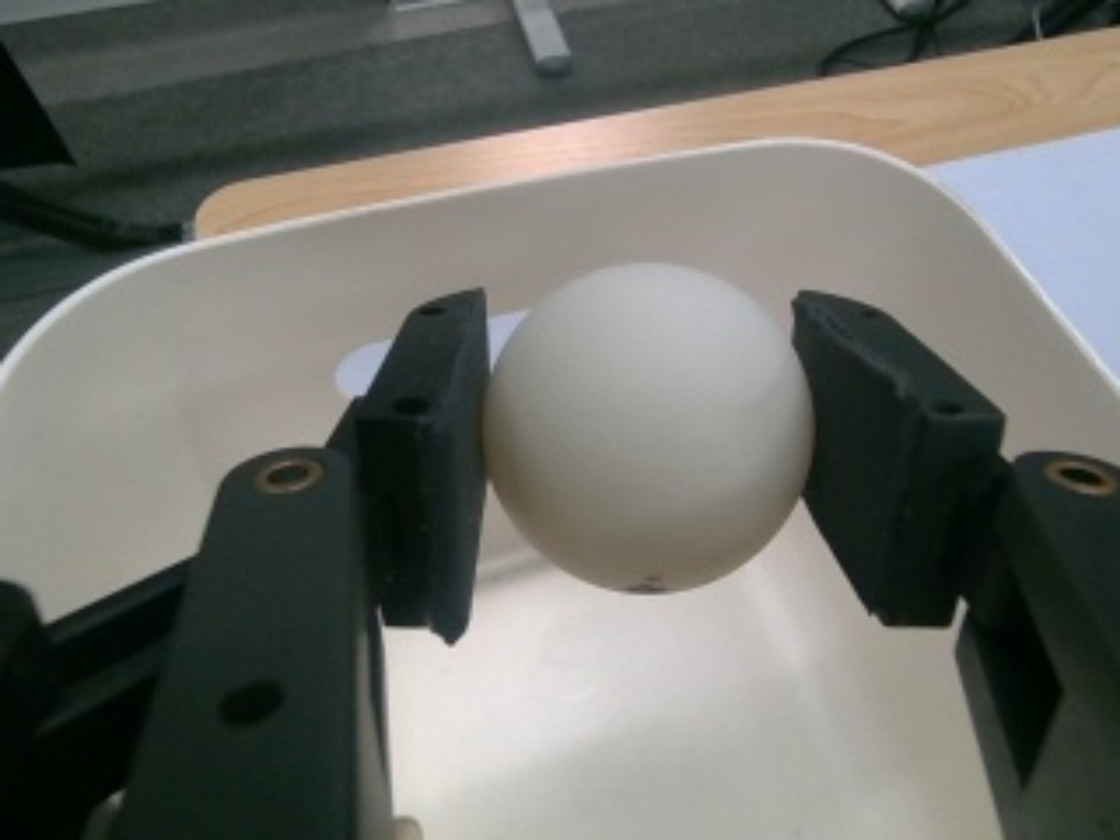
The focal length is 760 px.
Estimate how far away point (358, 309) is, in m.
0.161
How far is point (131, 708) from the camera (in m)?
0.068
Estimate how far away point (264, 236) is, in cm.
14.0
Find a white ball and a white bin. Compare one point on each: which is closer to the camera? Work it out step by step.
White ball: at (649, 404), depth ≈ 9.8 cm
White bin: at (712, 712), depth ≈ 23.7 cm
Comparison: 9.8 < 23.7
Closer to the camera: white ball
